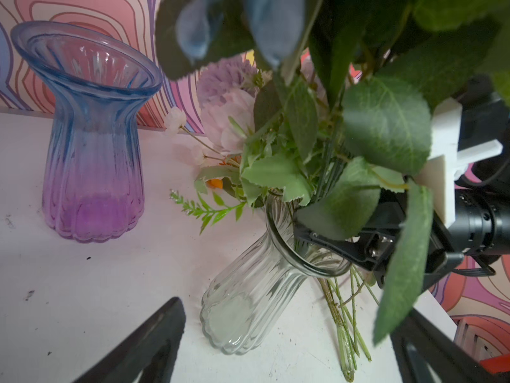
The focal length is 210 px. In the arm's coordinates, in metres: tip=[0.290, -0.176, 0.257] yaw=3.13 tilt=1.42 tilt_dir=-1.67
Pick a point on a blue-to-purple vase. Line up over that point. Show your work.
Blue-to-purple vase: at (93, 149)
Going straight down, the gripper lands: below the picture
Gap right in the picture ≈ -0.166 m
Gap up in the picture ≈ 0.153 m
Picture right, in the arm's axes = (cos(yaw), sin(yaw)) = (cos(3.13), sin(3.13)) = (-1.000, 0.012)
Picture up, in the arm's axes = (-sin(yaw), cos(yaw)) = (-0.012, -1.000)
Move = gap right × picture right + gap up × picture up = -0.166 × (-1.000, 0.012) + 0.153 × (-0.012, -1.000) = (0.164, -0.155) m
Goal = tip + move = (0.290, -0.176) + (0.164, -0.155) = (0.454, -0.331) m
Length of the move = √(0.164² + (-0.155)²) = 0.226 m
Lined up before moving (within 0.02 m)? 0.226 ≥ 0.02, so no
